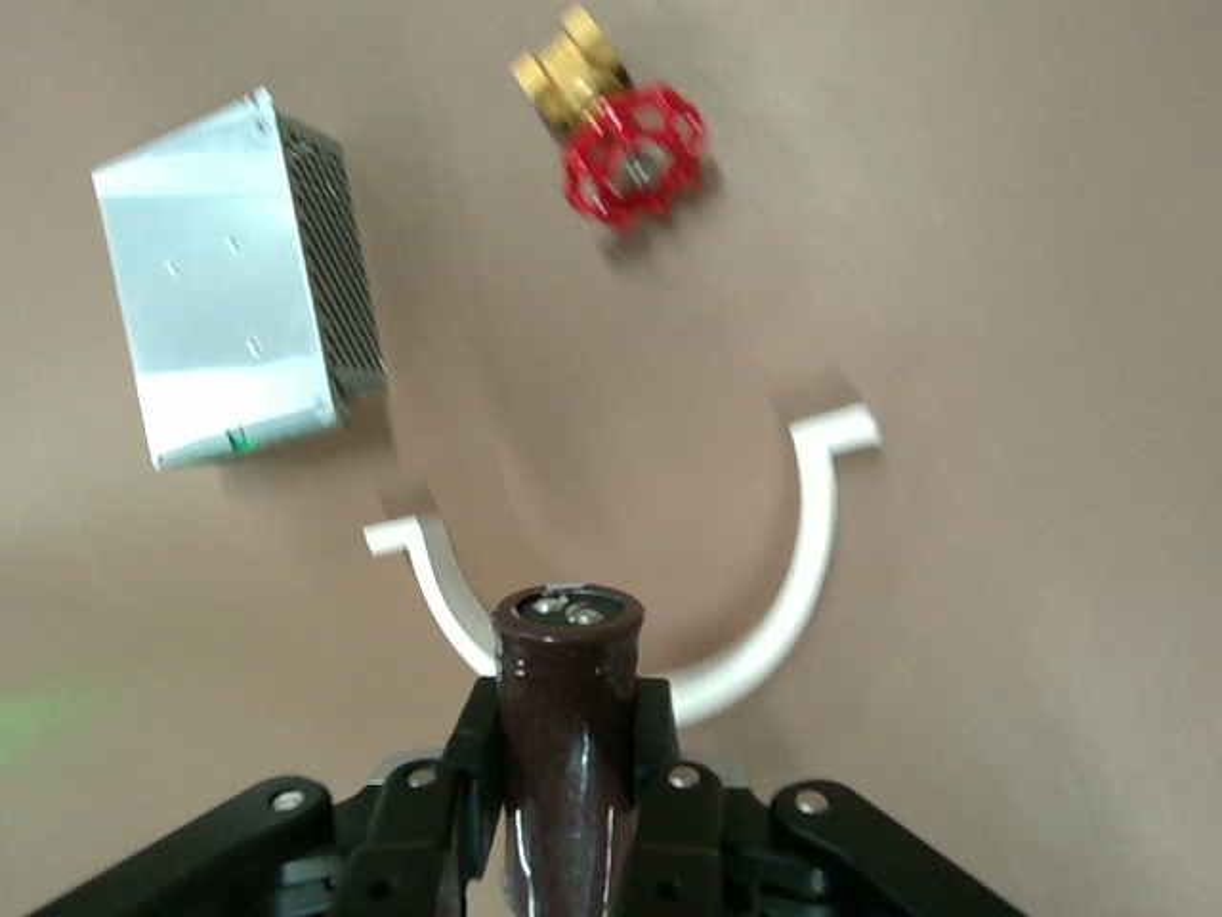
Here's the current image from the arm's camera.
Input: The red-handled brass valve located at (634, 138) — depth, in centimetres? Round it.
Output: It's roughly 23 cm from the lens.
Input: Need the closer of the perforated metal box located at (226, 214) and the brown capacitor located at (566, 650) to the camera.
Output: The brown capacitor.
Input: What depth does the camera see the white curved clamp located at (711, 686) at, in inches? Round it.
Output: 10 in.
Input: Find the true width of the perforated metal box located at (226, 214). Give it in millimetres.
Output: It's about 103 mm across.
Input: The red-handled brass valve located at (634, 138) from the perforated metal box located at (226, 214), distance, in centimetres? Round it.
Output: It comes to 17 cm.
